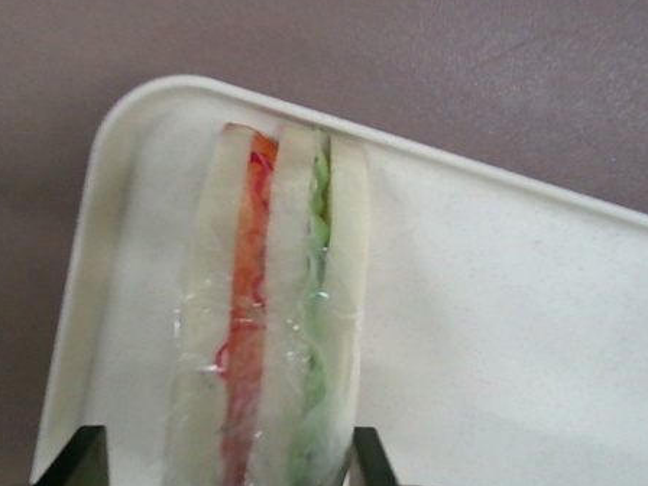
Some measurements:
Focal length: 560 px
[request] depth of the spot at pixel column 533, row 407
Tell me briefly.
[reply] It's roughly 20.2 cm from the lens.
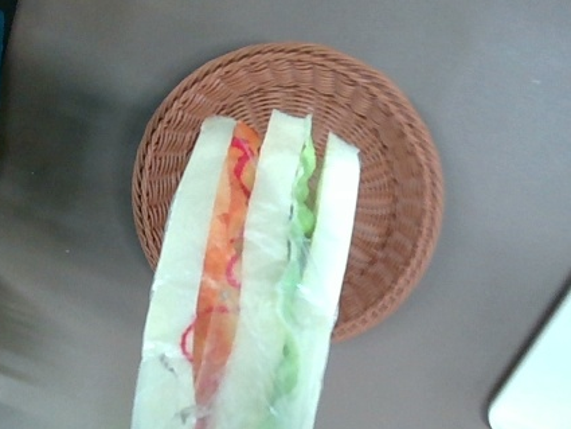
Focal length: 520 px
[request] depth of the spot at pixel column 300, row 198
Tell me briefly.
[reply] It's roughly 12.6 cm from the lens.
